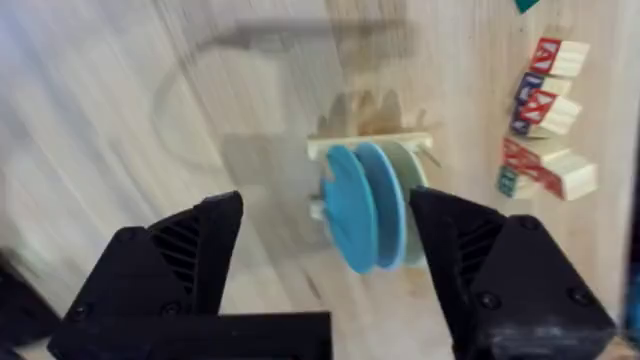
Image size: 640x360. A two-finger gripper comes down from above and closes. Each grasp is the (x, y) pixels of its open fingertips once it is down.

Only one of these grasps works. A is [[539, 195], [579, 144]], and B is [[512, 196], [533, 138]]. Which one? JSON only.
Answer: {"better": "A", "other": "misses"}

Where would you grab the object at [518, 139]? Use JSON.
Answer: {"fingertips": [[544, 197], [567, 140]]}

